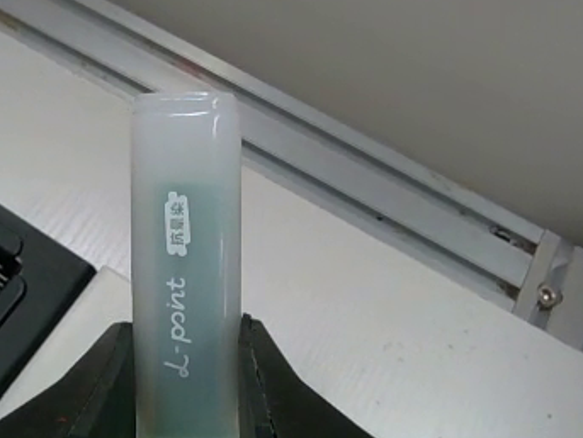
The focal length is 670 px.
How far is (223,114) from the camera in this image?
13.4 centimetres

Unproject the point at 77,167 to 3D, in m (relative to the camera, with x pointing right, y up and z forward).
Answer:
(-0.107, 0.026, 0.328)

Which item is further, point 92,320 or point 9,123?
point 9,123

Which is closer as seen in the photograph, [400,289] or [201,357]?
[201,357]

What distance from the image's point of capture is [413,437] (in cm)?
30.3

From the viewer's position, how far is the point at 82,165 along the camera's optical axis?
1.081 feet

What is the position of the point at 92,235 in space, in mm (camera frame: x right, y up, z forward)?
(-96, -8, 315)

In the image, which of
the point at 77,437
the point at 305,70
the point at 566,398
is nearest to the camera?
the point at 77,437

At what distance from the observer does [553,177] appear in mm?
376

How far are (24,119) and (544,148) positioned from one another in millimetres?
270

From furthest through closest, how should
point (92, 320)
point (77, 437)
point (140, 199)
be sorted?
point (92, 320), point (140, 199), point (77, 437)

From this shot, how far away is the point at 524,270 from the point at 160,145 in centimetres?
28.9

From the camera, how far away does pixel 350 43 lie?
0.371m

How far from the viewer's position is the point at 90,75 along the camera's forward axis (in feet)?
1.227

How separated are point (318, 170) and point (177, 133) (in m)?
0.251

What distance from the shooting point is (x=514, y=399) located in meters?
0.321

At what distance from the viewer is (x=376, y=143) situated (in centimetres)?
39.6

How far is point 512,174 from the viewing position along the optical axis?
1.261ft

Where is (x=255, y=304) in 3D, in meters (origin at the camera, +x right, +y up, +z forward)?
(-0.017, -0.041, 0.316)

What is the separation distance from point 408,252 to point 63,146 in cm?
18.8

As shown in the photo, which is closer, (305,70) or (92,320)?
(92,320)

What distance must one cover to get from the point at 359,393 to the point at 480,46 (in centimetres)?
17.8
